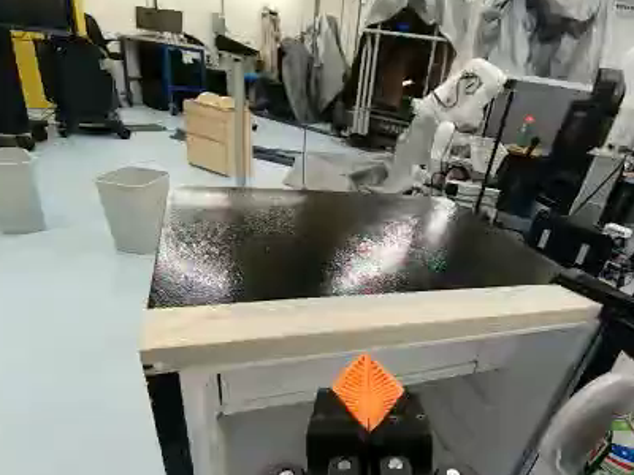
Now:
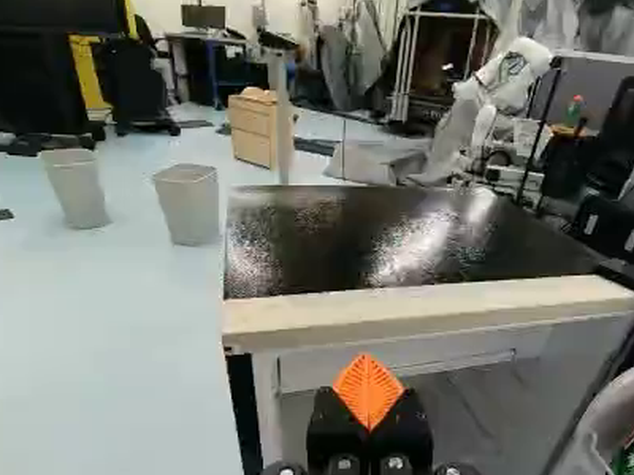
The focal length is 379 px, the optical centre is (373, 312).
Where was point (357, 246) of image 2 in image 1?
[318, 252]
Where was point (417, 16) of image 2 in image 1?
[378, 34]
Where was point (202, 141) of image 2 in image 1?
[154, 146]
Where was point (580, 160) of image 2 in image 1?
[532, 178]
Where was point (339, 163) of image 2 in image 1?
[299, 174]
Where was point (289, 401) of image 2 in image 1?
[233, 421]
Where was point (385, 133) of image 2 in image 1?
[347, 146]
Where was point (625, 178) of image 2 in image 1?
[574, 195]
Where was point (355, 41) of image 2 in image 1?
[317, 55]
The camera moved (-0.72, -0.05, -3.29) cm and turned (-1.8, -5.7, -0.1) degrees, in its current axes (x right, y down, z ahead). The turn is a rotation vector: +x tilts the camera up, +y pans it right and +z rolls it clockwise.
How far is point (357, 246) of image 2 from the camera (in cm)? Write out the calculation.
In image 1: (318, 252)
Lens distortion: small
Corrected for the turn = (318, 252) rotated by (1.8, 5.7, 0.1) degrees = (356, 240)
Shift in y = 240 - 246 = -6 px, too small to triangulate
Estimated depth ≈ 45.9 cm
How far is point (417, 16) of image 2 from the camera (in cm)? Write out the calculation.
In image 1: (378, 34)
Lens distortion: small
Corrected for the turn = (378, 34) rotated by (1.8, 5.7, 0.1) degrees = (417, 13)
Shift in y = 13 - 16 = -3 px, too small to triangulate
Estimated depth ≈ 400.6 cm
